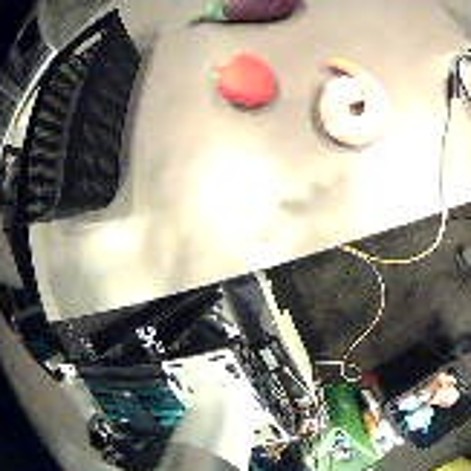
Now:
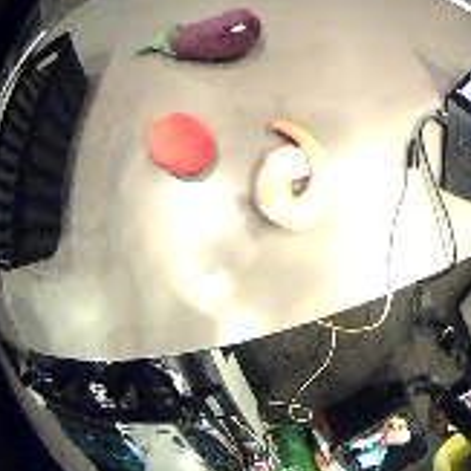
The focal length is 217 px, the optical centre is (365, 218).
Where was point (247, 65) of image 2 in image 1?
[292, 22]
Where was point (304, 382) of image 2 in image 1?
[356, 339]
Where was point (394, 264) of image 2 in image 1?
[445, 184]
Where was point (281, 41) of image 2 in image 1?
[320, 2]
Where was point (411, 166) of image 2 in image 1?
[453, 97]
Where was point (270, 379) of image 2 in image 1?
[322, 337]
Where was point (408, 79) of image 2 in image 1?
[438, 26]
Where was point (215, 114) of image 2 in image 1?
[272, 61]
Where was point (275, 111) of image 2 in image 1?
[325, 55]
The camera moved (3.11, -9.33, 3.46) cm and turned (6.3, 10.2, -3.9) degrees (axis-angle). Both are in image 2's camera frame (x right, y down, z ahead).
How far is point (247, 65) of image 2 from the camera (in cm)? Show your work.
Match in image 1: (292, 22)
Lens distortion: too large to triangulate
Depth ≈ 29.3 cm
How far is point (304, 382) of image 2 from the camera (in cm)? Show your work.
Match in image 1: (356, 339)
Lens distortion: too large to triangulate
Depth ≈ 85.2 cm
